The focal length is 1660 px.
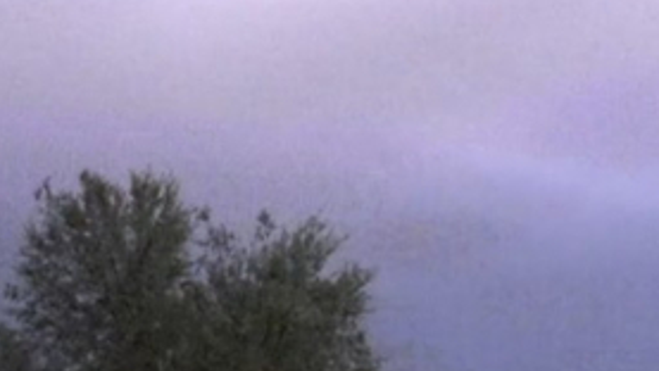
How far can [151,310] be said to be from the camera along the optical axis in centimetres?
3342

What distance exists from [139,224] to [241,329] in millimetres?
3137

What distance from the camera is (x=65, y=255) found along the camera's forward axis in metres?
34.6

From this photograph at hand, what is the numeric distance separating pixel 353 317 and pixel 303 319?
180 cm

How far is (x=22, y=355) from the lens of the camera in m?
34.6

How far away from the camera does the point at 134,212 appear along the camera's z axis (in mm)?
34528

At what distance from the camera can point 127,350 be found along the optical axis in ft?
110

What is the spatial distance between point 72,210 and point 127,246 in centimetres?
148

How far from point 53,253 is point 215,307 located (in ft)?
12.3

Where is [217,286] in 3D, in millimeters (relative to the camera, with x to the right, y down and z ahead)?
(-2317, 2095, 34378)

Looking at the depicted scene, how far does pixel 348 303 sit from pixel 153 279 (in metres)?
4.07

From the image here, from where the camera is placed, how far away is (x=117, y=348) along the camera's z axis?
33.6 meters

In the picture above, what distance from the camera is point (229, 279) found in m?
34.4

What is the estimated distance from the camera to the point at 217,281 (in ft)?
113

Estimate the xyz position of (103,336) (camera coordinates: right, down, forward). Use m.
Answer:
(-4.63, 3.10, 33.96)

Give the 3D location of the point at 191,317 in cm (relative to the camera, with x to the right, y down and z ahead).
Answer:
(-277, 265, 3327)

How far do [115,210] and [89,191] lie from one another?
2.23 ft

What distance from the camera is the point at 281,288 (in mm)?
33576
